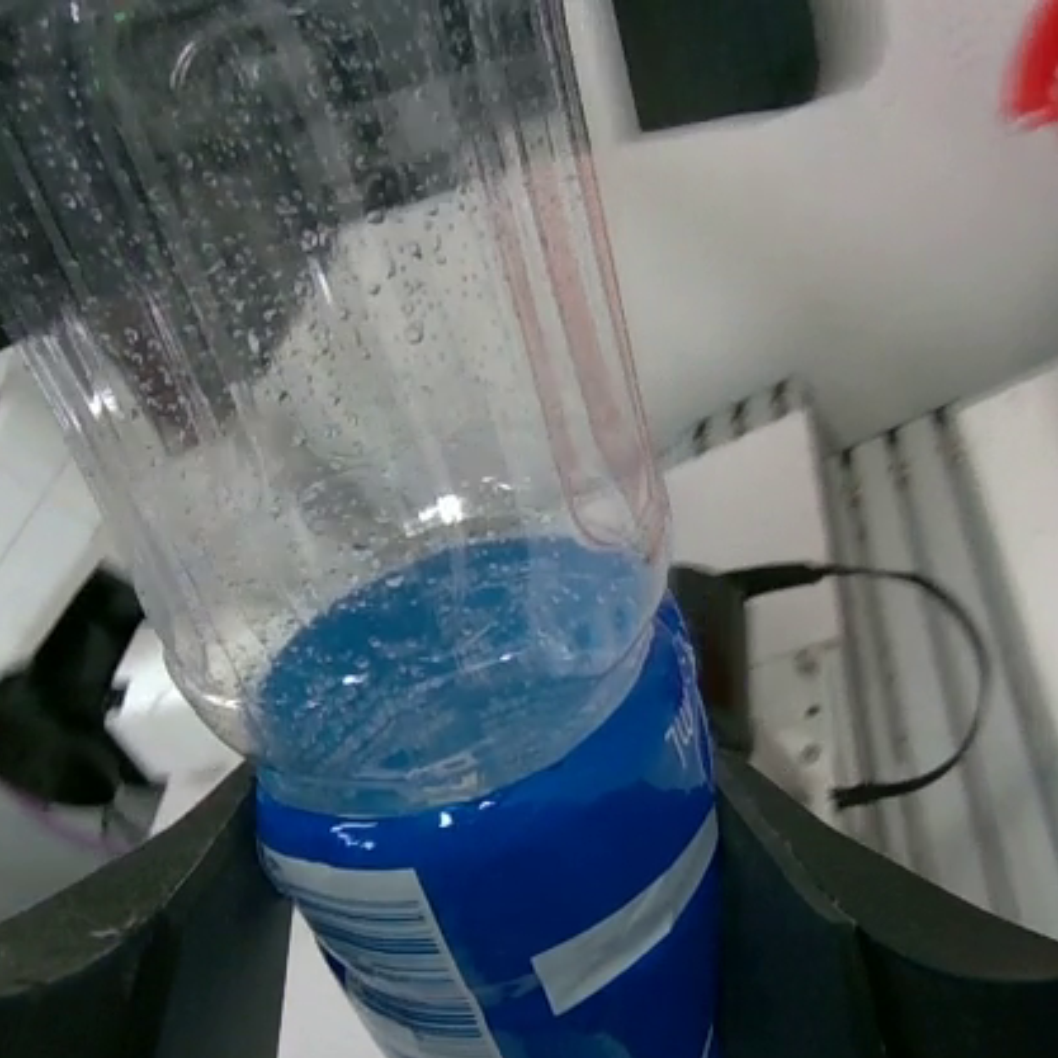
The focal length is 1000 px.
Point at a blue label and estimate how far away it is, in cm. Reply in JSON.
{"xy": [518, 937], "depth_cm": 10.2}
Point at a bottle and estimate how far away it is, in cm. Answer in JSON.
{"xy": [282, 242], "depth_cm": 8.1}
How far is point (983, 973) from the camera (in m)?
0.063
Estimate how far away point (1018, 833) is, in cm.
40.2
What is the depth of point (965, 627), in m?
0.475
